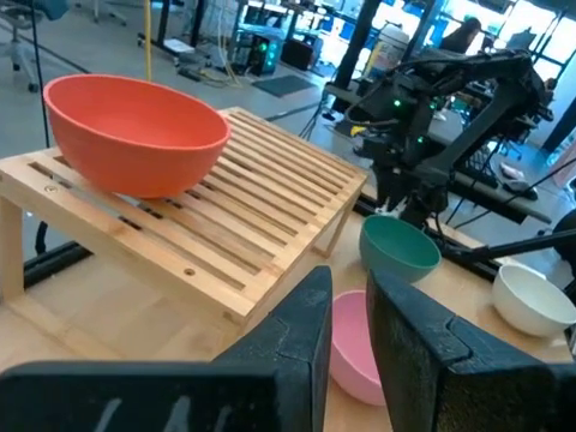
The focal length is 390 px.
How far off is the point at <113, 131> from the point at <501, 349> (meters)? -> about 0.41m
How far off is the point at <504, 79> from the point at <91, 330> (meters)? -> about 0.77m
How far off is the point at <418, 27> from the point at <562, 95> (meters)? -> about 4.28m
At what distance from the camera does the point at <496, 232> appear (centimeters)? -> about 108cm
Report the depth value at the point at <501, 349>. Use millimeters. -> about 59mm
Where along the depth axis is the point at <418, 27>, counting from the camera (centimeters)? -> about 119cm
